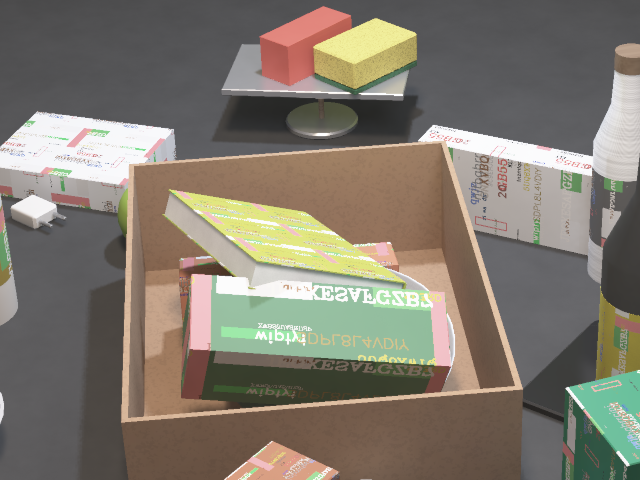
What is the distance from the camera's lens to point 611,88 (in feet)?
6.428

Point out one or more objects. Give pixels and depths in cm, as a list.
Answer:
- book (273, 243): 140.2 cm
- sponge (365, 56): 180.8 cm

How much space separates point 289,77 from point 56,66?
1.222ft

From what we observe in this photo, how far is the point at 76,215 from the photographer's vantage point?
5.777ft

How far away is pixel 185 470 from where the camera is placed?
128.7 cm

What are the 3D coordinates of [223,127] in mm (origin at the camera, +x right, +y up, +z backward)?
(-109, 127, -1916)

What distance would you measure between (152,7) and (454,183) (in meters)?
0.791

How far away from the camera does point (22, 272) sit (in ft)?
5.479

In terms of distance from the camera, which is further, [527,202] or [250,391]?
[527,202]

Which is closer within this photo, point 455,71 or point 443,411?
point 443,411

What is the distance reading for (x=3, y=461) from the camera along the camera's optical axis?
1418 millimetres

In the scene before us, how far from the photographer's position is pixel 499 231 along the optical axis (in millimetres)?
1689

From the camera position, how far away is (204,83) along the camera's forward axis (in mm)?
2014

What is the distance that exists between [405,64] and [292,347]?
2.052 feet

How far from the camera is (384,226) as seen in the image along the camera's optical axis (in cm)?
165.3

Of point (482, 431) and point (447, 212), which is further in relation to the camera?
point (447, 212)

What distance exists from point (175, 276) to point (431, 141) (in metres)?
0.279

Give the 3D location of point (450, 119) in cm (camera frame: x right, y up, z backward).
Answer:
(14.6, 13.5, -191.0)
